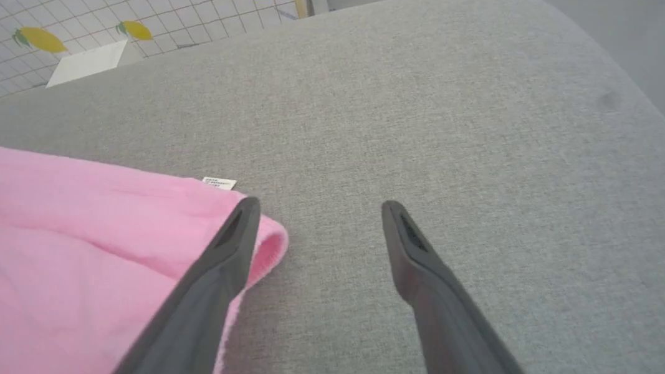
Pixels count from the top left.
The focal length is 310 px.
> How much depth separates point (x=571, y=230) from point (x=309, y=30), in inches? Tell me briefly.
Point (x=309, y=30) is farther by 4.1 inches.
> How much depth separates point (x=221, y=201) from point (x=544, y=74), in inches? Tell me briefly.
Point (x=544, y=74) is farther by 1.8 inches.
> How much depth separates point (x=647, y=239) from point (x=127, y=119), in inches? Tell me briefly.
Point (x=127, y=119) is farther by 3.0 inches.
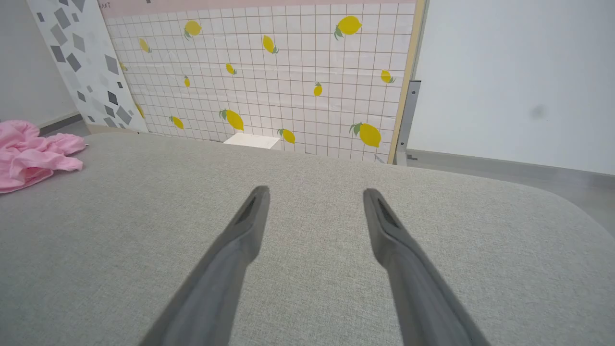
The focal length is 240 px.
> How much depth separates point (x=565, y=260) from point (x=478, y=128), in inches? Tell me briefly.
Point (x=478, y=128) is farther by 23.8 inches.
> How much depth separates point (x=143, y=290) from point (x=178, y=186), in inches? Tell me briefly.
Point (x=178, y=186) is farther by 5.2 inches.
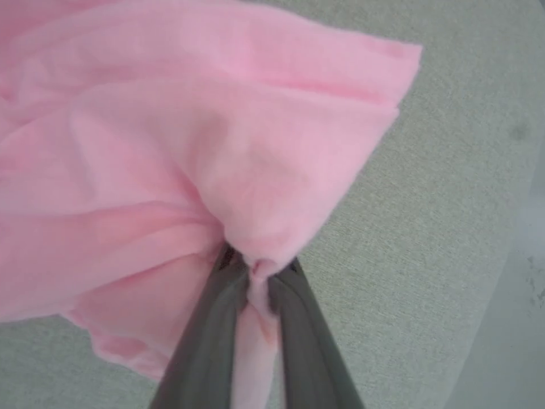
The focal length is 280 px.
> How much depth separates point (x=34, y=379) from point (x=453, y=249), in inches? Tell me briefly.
Point (x=453, y=249) is farther by 3.5 inches.
